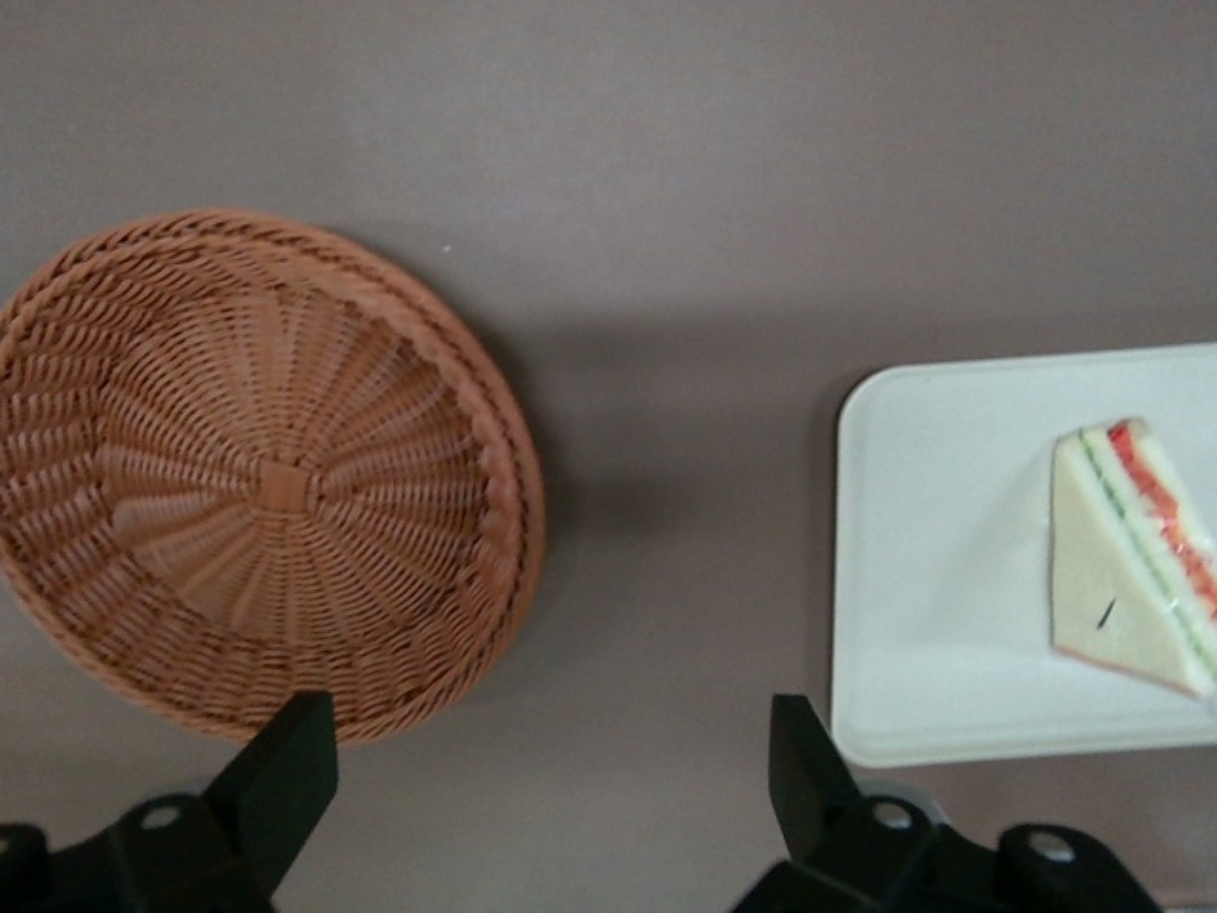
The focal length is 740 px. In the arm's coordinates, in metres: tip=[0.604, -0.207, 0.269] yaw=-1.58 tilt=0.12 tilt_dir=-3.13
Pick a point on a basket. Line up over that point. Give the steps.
Basket: pixel (272, 476)
Spot straight below the gripper: (587, 425)
Offset right in the image ≈ -0.177 m
Offset up in the image ≈ -0.025 m
Image right, in the arm's axes = (cos(yaw), sin(yaw)) = (cos(-1.58), sin(-1.58)) = (-0.009, -1.000)
Image up, in the arm's axes = (-sin(yaw), cos(yaw)) = (1.000, -0.009)
Move = offset right × image right + offset up × image up = -0.177 × (-0.009, -1.000) + (-0.025) × (1.000, -0.009) = (-0.023, 0.177) m
Target = tip + move = (0.604, -0.207) + (-0.023, 0.177) = (0.581, -0.030) m
Length of the move = √((-0.023)² + 0.177²) = 0.178 m
Lined up before the move (within 0.02 m)? 0.178 ≥ 0.02, so no
